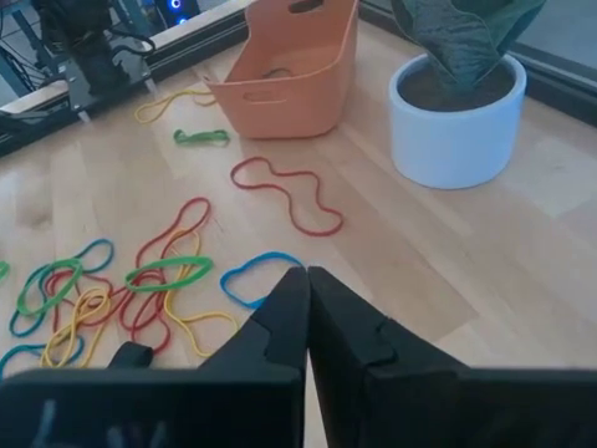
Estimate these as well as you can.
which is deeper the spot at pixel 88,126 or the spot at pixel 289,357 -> The spot at pixel 88,126, I'd say.
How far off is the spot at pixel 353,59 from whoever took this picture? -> About 478 millimetres.
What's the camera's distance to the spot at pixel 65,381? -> Its depth is about 33 millimetres.
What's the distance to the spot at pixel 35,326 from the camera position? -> It's roughly 336 millimetres from the lens.
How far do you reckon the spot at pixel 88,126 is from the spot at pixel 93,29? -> Approximately 131 millimetres.
